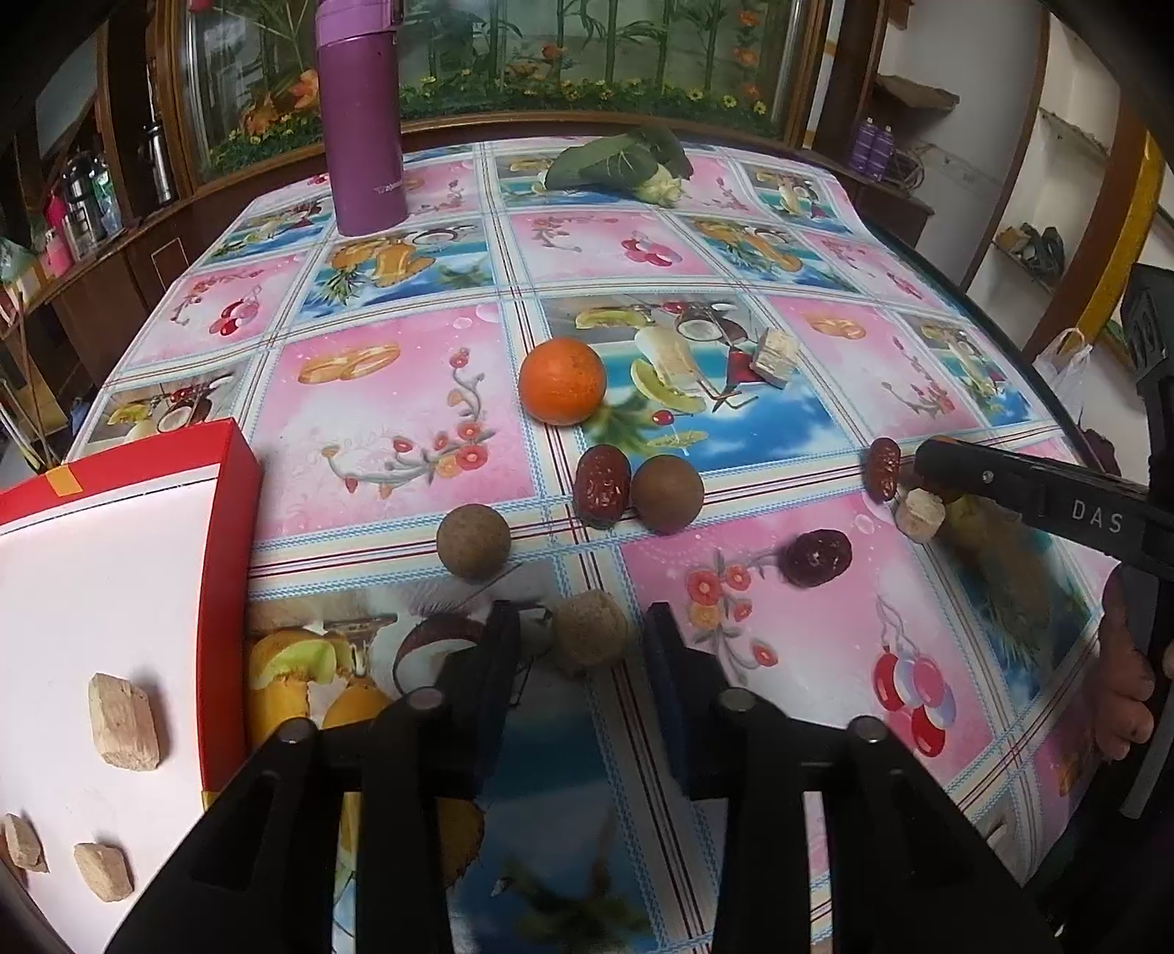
For an observer opposite the camera and looking at it, does the rough brown round fruit near column 666, row 485 appear to the left of the purple flask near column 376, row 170?
(A) yes
(B) no
Answer: A
Is the purple flask closer to the image's right edge than to its left edge?
(A) yes
(B) no
Answer: B
Compared with the purple flask, does the rough brown round fruit near column 666, row 485 need the focus ring turned more toward minimum focus?
(A) yes
(B) no
Answer: A
